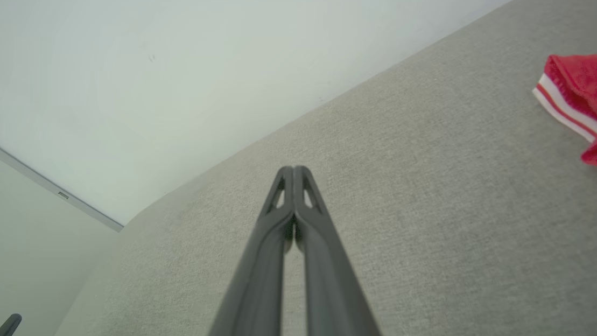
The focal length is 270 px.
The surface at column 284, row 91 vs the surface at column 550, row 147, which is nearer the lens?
Closer: the surface at column 550, row 147
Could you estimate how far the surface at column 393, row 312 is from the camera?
Somewhere near 7.3 inches.
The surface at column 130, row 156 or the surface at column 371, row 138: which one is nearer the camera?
The surface at column 371, row 138 is closer.
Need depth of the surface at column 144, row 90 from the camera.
That's 26.2 inches.
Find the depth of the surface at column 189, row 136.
Somewhere near 29.7 inches.
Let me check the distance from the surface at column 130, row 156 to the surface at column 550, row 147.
About 37.9 inches, straight-line.
